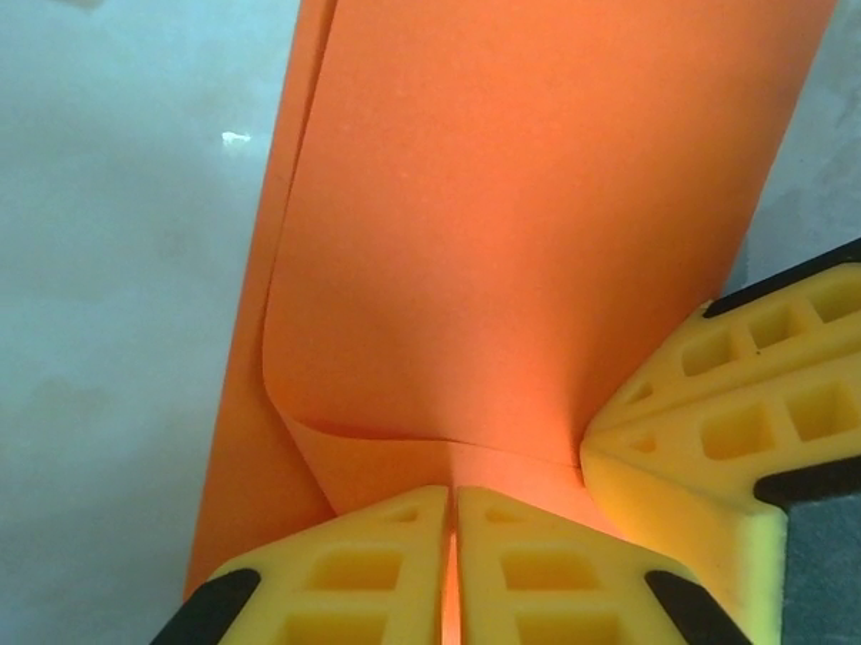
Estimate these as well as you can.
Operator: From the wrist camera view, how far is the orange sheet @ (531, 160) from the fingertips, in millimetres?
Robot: 58
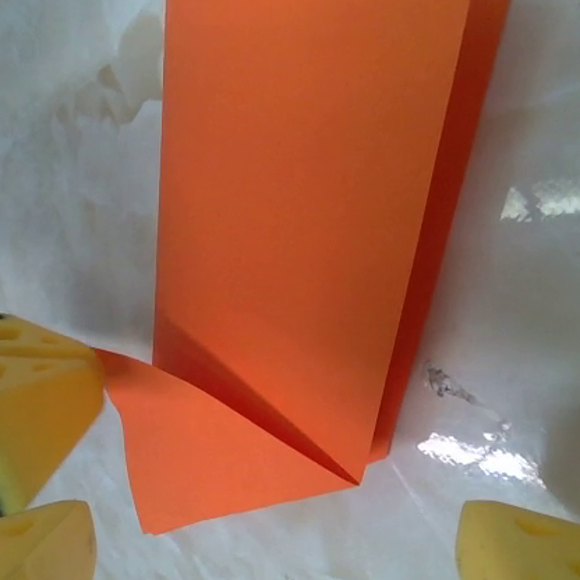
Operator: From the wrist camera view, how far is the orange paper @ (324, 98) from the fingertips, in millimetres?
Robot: 85
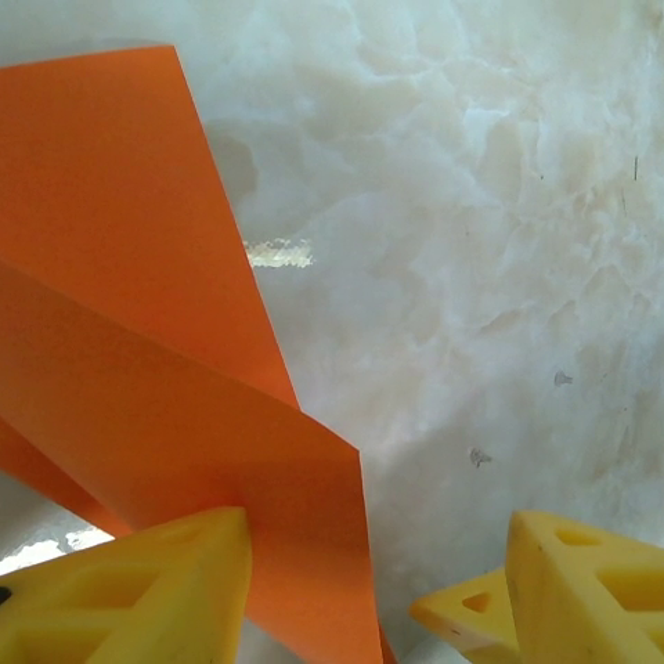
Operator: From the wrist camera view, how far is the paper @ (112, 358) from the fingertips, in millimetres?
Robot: 53
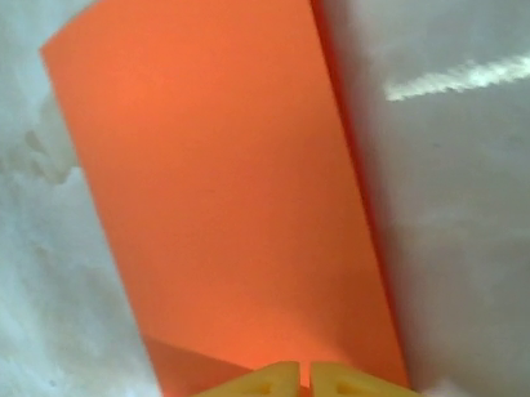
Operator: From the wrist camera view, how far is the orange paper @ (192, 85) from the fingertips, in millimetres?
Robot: 66
